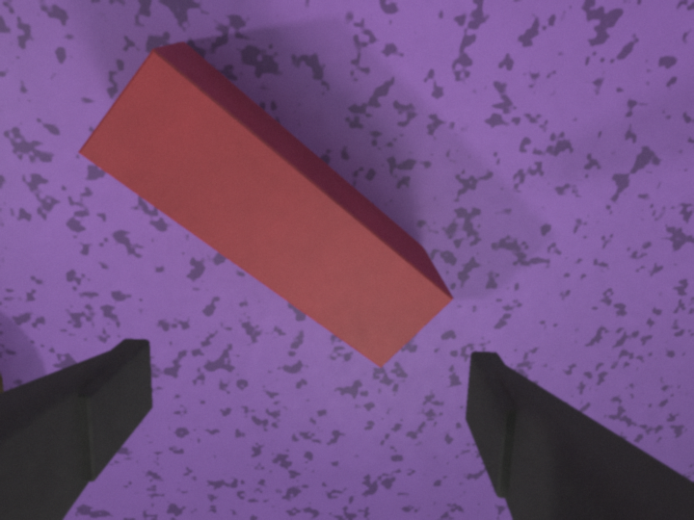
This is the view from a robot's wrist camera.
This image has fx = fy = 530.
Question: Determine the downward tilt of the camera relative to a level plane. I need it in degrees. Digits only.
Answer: 65

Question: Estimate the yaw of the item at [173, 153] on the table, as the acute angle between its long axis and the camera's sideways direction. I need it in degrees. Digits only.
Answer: 42

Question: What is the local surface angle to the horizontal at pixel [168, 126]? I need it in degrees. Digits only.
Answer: 0

